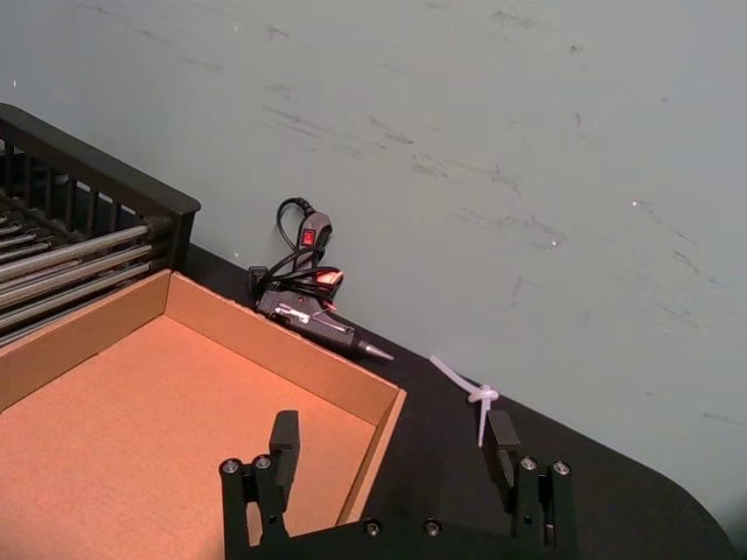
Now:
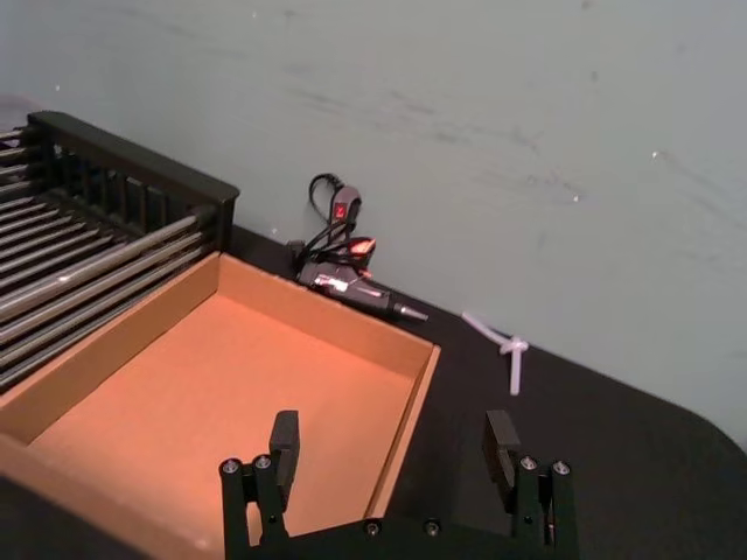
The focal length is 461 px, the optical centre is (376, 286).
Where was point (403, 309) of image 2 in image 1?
[368, 348]
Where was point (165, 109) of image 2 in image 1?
[130, 116]
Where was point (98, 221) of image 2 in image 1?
[37, 226]
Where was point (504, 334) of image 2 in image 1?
[474, 381]
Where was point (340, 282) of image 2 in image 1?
[302, 314]
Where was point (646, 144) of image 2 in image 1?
[626, 192]
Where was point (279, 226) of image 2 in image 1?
[241, 251]
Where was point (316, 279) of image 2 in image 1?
[277, 308]
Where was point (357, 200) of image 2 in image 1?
[328, 227]
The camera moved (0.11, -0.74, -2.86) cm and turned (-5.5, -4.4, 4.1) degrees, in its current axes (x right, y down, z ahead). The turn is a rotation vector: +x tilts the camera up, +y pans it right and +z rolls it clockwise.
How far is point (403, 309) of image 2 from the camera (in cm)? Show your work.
Match in image 1: (368, 348)
Lens distortion: small
With the camera's turn undone = (368, 348) rotated by (5.5, 4.4, -4.1) degrees = (406, 303)
Parallax in y = 303 - 309 = -6 px, too small to triangulate
Estimated depth ≈ 42.5 cm
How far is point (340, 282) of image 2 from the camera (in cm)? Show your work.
Match in image 1: (302, 314)
Lens distortion: small
With the camera's turn undone = (302, 314) rotated by (5.5, 4.4, -4.1) degrees = (339, 274)
Parallax in y = 274 - 282 = -8 px, too small to triangulate
Estimated depth ≈ 42.0 cm
